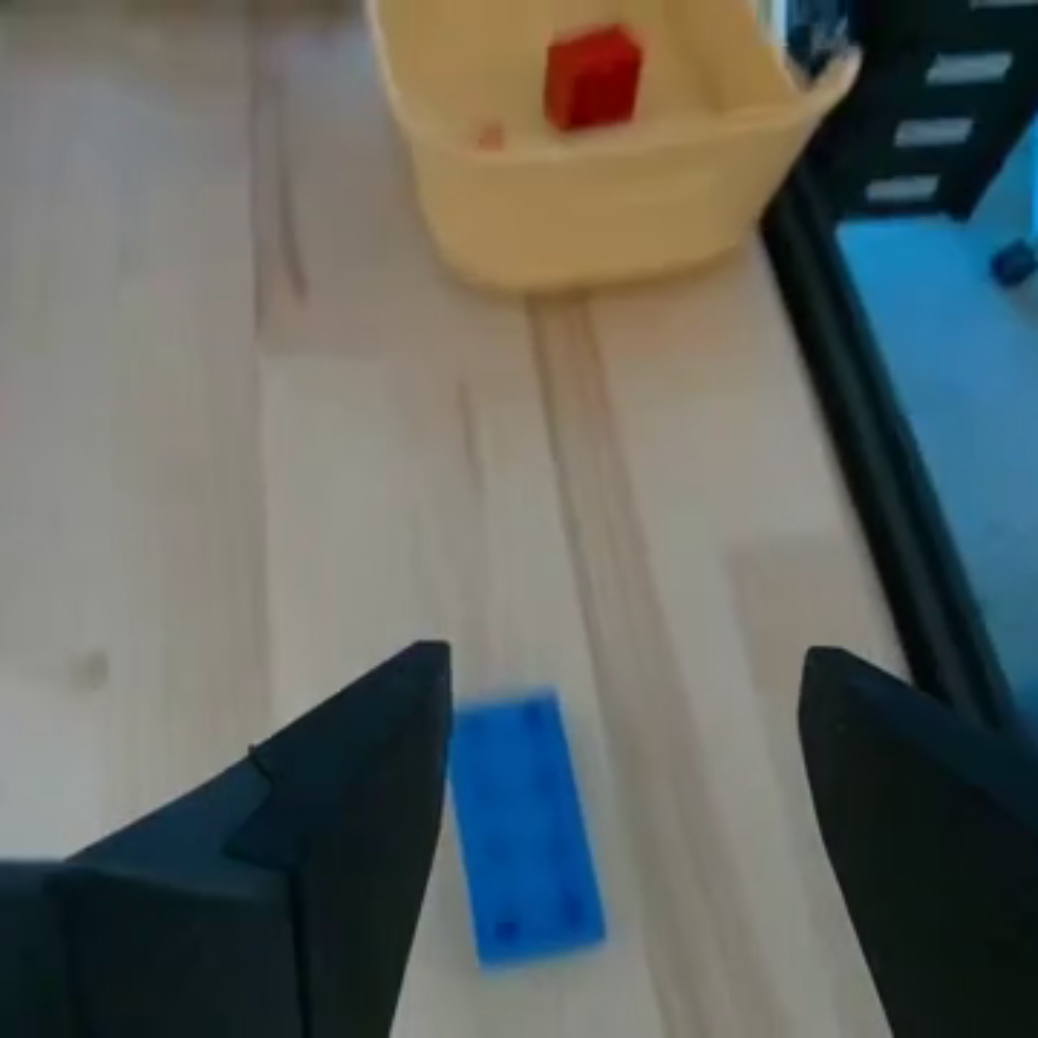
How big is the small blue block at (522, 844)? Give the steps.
Actual size ≈ 6.4 cm
Edge pixels: (494, 701), (544, 956)
Size in the image = √((544 − 494)² + (956 − 701)²) = 260 px
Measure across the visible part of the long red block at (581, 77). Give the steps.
Actual size ≈ 3.5 cm
Edge pixels: (546, 77), (638, 77)
Size in the image = 638 − 546 = 92 px
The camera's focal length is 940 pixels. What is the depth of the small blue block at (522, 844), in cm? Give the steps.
Depth = focal length × actual size ÷ size in the image = 940 × 6.4 ÷ 260 = 23.1 cm
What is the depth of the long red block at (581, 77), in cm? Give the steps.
Depth = focal length × actual size ÷ size in the image = 940 × 3.5 ÷ 92 = 35.8 cm
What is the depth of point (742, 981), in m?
0.243
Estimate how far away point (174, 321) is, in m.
0.326
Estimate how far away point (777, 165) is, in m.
0.300
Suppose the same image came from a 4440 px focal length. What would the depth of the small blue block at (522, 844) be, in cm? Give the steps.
Depth = focal length × actual size ÷ size in the image = 4440 × 6.4 ÷ 260 = 109.3 cm
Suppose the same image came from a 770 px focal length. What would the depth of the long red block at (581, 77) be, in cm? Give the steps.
Depth = focal length × actual size ÷ size in the image = 770 × 3.5 ÷ 92 = 29.3 cm
